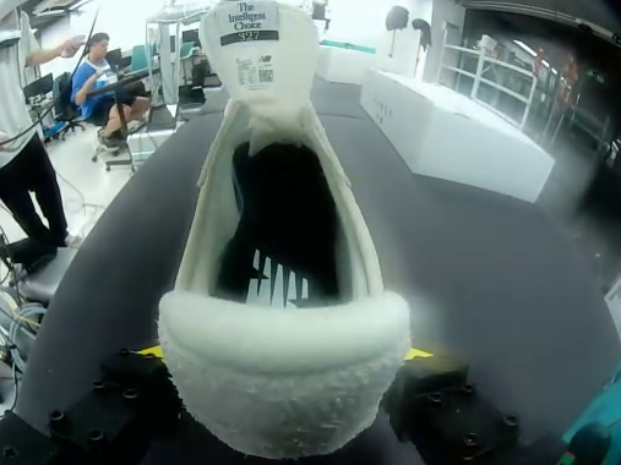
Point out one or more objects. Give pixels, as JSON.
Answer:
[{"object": "tongue", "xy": [252, 40]}]

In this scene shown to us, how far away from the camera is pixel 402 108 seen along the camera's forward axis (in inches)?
13.82

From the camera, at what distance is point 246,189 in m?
0.12

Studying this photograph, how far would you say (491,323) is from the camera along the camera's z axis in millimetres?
164

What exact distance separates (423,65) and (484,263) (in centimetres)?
481.9

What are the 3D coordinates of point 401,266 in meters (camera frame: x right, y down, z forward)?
(0.074, 0.027, 0.200)

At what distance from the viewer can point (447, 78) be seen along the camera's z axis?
11.993ft

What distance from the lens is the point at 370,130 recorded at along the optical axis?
438 mm

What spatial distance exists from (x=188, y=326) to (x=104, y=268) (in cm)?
18.6

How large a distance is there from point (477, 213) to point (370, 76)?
400 mm

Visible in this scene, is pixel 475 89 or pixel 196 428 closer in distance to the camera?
pixel 196 428

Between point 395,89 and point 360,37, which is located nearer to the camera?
point 395,89

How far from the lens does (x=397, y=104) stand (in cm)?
37.0

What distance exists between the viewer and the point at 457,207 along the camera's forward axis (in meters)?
0.28

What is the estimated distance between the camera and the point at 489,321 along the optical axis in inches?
6.50

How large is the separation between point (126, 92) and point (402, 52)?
4145 millimetres

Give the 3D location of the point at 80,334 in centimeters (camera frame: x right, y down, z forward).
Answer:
(-16.0, 7.1, 11.6)

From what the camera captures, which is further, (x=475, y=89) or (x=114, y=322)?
(x=475, y=89)
